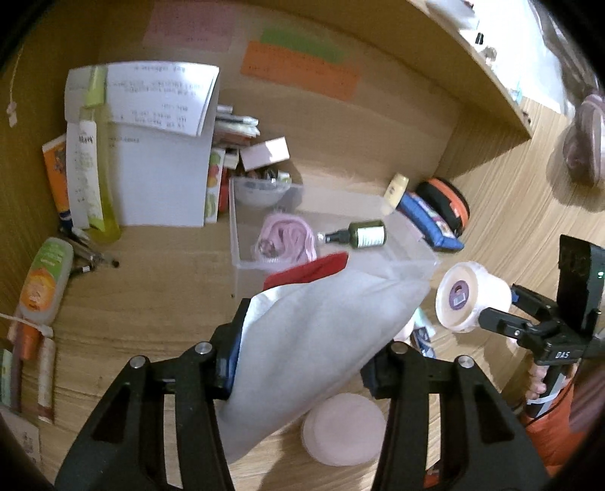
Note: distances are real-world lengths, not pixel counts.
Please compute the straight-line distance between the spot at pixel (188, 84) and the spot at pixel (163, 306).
0.218 m
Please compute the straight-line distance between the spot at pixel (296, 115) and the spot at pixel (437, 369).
0.412 m
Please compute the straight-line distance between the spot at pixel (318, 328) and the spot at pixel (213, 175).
0.266 m
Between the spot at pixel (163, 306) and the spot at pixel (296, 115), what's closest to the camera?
The spot at pixel (163, 306)
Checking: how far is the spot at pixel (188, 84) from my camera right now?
0.158 m
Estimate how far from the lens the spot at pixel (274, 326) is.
0.089 m
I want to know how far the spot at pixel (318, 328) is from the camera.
0.083 m
